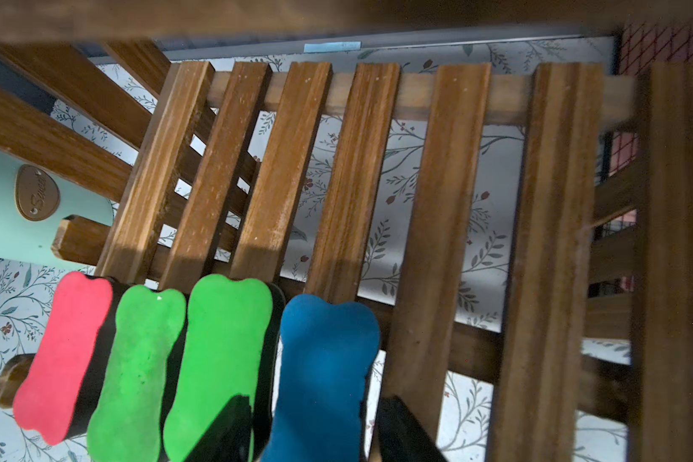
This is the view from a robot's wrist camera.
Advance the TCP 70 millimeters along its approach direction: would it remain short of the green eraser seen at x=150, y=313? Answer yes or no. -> No.
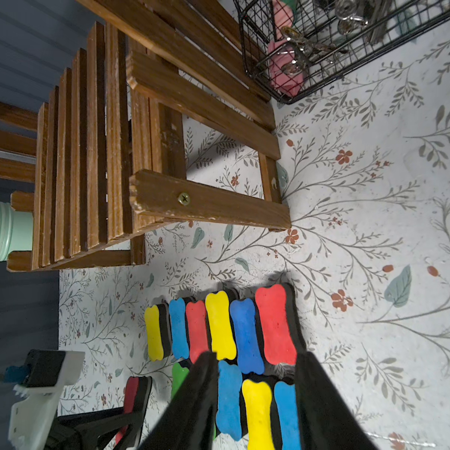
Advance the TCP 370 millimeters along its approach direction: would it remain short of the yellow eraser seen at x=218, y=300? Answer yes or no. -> No.
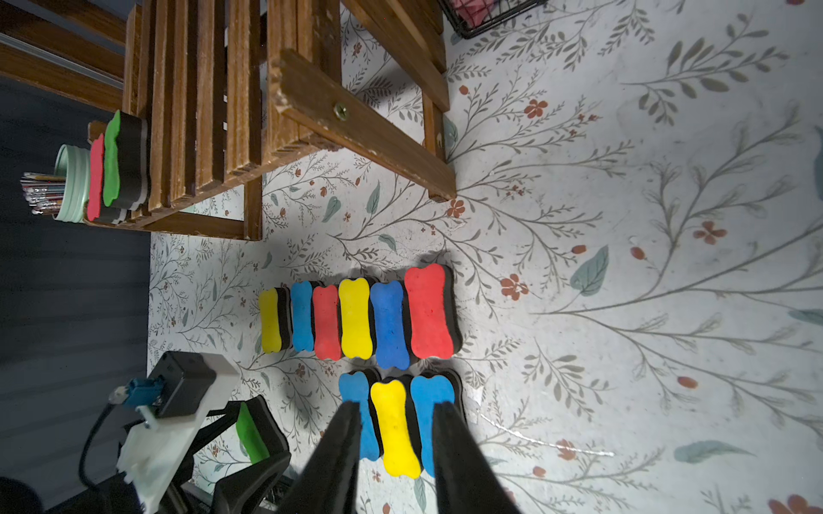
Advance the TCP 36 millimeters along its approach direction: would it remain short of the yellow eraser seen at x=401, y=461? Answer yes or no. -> Yes.
